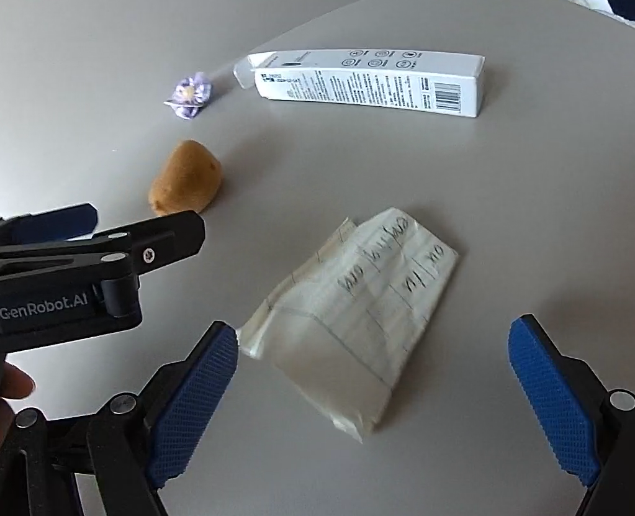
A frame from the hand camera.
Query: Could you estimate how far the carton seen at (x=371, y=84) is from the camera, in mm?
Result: About 197 millimetres.
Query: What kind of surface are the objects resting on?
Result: A plain, smooth grey surface
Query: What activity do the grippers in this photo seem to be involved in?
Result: Picking up or sorting small objects
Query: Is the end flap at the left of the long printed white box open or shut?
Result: Open
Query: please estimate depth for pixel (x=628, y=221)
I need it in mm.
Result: About 128 millimetres.
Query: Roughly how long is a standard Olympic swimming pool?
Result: A standard Olympic swimming pool is 50 metres long.
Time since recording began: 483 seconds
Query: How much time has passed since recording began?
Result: 483 seconds have passed since recording began.
